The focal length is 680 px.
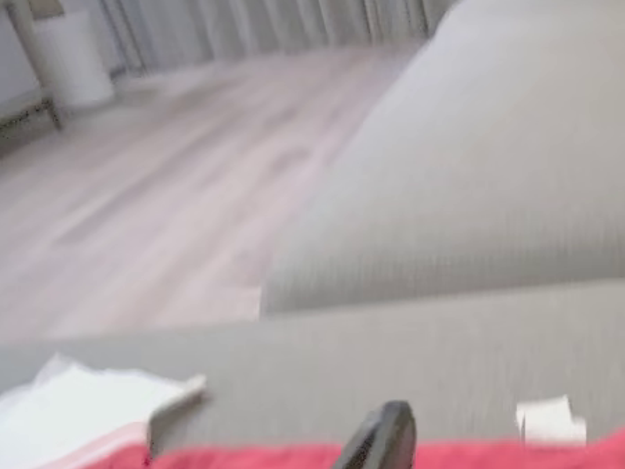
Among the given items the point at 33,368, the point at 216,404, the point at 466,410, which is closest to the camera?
the point at 466,410

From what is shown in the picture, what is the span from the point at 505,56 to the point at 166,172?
1.43 metres

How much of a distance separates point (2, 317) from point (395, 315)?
1.36 m

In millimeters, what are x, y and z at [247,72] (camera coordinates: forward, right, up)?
(3578, -264, 724)

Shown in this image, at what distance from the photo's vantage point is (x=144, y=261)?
171.5 cm

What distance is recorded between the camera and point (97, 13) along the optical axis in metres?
4.12

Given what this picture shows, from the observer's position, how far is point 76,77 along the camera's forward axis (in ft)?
11.29

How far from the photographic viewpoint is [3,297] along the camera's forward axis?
1728 mm

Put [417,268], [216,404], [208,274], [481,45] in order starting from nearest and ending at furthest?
[216,404], [417,268], [481,45], [208,274]

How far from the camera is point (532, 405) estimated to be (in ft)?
1.01

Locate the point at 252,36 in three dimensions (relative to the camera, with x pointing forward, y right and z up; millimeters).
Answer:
(3969, -261, 982)

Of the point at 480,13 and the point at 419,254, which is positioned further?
the point at 480,13

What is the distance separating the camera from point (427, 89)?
101.4cm

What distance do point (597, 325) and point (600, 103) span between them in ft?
1.59

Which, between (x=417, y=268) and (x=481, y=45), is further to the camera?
(x=481, y=45)

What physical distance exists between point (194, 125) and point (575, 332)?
2.56 m

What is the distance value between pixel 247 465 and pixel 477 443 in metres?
0.10

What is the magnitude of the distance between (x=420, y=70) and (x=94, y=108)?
8.446ft

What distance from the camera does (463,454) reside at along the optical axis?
0.904ft

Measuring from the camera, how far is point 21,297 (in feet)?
5.58

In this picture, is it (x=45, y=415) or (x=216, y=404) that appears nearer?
(x=216, y=404)

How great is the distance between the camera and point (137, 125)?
3015 mm

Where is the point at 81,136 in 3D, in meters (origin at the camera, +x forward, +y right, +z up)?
(3.063, -0.824, 0.341)
